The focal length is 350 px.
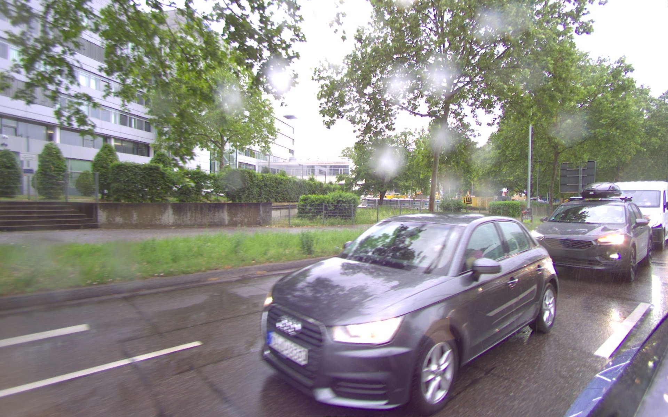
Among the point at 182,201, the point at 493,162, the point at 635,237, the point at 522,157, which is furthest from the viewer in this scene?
the point at 493,162

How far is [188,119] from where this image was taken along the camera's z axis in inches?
363

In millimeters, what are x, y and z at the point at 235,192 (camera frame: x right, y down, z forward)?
(-5202, -640, 19126)

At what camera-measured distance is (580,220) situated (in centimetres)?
781

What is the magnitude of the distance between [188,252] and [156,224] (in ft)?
28.9

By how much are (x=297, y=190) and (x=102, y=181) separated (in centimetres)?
1490

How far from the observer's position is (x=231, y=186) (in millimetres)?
19012

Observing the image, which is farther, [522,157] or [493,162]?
[493,162]

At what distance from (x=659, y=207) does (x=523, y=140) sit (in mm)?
14099

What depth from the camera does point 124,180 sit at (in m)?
15.5

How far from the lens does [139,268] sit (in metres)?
6.67

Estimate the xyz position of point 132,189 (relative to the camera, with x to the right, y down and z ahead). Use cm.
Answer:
(-901, -67, 1581)

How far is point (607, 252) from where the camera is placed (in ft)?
21.9

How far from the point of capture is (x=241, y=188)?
19.5m

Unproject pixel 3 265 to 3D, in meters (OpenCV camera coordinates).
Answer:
(-6.01, 1.08, 6.36)

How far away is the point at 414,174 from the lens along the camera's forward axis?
3516cm

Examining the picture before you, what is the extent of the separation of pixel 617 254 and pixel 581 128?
2135 centimetres

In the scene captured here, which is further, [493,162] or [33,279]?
[493,162]

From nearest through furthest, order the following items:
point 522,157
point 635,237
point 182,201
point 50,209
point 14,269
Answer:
point 14,269 < point 635,237 < point 50,209 < point 182,201 < point 522,157

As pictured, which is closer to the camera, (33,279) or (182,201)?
(33,279)

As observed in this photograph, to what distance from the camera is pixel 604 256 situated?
669 centimetres

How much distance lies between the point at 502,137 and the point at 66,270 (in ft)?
87.3

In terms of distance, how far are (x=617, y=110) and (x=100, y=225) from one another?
28523 mm
